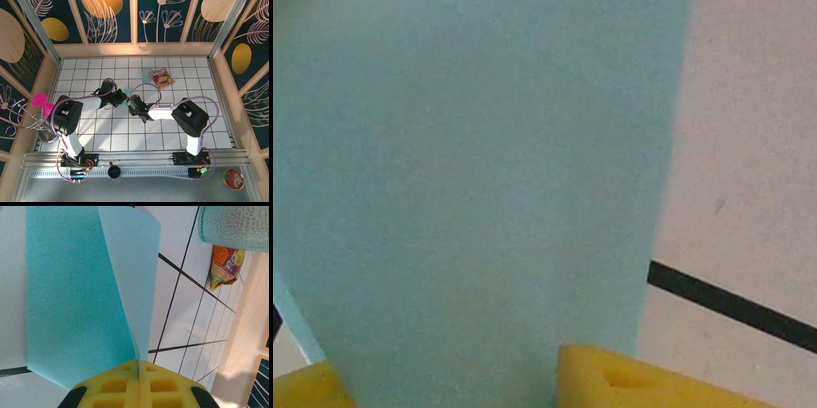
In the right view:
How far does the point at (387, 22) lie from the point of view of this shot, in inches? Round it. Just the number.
4
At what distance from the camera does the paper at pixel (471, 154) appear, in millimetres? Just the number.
111
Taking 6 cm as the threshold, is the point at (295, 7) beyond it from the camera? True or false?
true
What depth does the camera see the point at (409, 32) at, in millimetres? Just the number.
112
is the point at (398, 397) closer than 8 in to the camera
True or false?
true
